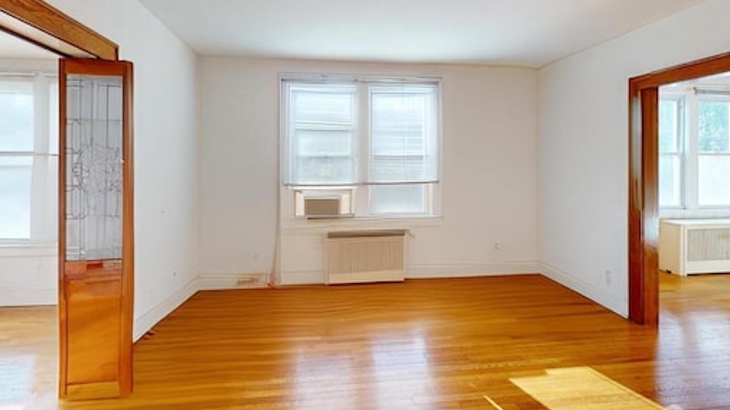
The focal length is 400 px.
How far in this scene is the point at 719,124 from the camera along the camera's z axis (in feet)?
18.9

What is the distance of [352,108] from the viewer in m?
4.71

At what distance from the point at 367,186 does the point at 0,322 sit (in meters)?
3.72

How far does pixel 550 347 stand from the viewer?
3.11 metres

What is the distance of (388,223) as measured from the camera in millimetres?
4863

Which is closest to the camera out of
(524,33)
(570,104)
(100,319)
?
(100,319)

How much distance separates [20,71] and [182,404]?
3803mm

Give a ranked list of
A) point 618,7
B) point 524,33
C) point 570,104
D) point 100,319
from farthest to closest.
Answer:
point 570,104, point 524,33, point 618,7, point 100,319

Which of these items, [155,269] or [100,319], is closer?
[100,319]

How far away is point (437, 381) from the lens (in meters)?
2.58

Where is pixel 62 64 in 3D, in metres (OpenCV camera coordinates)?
(-1.72, -0.80, 2.19)

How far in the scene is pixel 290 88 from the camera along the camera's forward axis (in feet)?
15.0

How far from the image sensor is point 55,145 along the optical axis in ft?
13.1

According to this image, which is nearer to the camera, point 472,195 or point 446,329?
point 446,329

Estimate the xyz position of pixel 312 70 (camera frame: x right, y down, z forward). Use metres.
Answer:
(-0.62, -1.57, 4.56)

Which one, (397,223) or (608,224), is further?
(397,223)

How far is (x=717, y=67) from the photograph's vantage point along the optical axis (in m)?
2.85

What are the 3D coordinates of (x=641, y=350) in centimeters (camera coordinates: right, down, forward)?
(204, 107, 306)

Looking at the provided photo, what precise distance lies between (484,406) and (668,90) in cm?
549

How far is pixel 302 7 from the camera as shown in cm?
297

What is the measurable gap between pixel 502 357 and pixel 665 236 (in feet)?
12.7

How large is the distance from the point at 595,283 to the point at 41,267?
18.4 ft

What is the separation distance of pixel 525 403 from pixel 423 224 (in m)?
2.73
